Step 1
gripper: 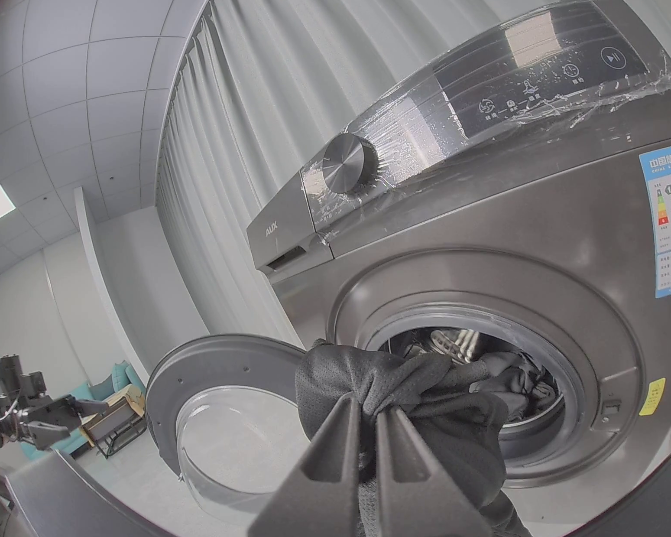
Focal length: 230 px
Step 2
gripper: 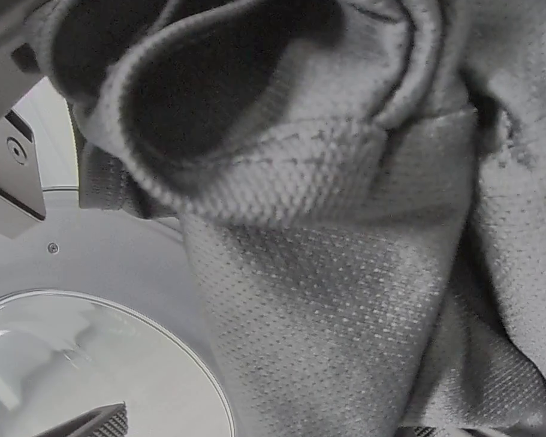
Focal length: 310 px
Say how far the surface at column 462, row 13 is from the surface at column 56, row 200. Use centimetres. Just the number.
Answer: 27.6
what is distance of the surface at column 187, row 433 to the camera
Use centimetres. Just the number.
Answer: 24.8
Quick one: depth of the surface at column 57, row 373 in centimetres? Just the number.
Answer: 21.9
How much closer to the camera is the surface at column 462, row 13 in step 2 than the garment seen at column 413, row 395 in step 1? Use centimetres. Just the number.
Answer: 3.8
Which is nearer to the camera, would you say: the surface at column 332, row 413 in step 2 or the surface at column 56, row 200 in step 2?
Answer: surface at column 332, row 413 in step 2
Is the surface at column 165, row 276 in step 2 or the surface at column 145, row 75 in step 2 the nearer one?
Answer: surface at column 145, row 75 in step 2
